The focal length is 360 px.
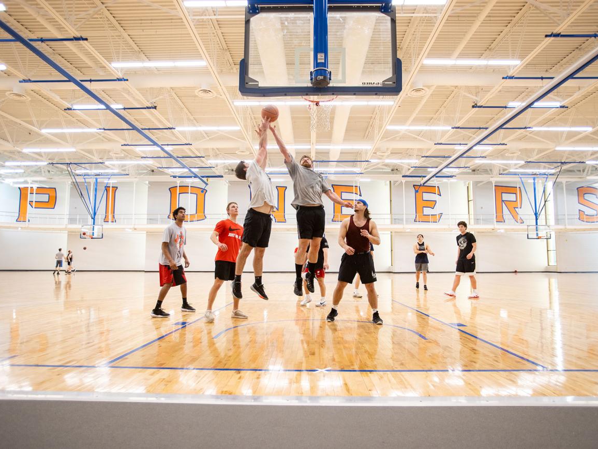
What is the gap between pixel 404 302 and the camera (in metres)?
7.48

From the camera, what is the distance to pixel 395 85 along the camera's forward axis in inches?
183

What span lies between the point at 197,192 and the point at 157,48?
42.6 feet

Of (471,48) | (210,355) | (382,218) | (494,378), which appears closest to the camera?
(494,378)

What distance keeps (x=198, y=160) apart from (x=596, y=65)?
55.6 ft

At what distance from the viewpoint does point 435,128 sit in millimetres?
13655

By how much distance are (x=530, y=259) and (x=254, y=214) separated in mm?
24281

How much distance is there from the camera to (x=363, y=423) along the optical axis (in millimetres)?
1718

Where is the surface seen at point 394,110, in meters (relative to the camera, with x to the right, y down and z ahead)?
(2.97, -3.51, 11.12)

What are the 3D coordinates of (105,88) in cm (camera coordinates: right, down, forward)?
(-653, -458, 1242)

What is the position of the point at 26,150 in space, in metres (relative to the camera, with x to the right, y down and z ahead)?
(-12.29, -3.32, 16.72)

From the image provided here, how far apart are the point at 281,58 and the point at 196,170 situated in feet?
58.3

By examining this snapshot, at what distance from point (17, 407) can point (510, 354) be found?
362 cm

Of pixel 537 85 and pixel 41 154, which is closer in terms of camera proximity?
pixel 537 85

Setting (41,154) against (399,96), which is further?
(41,154)

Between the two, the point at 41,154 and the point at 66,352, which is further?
the point at 41,154

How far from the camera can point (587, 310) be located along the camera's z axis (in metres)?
6.12

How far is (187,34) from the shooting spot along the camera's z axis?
32.7ft

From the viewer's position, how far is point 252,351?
337 centimetres

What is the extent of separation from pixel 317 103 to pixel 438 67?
6308 millimetres

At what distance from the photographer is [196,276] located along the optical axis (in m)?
18.3

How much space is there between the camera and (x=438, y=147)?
17274mm

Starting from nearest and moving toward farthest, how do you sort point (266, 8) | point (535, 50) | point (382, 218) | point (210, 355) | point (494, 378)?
1. point (494, 378)
2. point (210, 355)
3. point (266, 8)
4. point (535, 50)
5. point (382, 218)
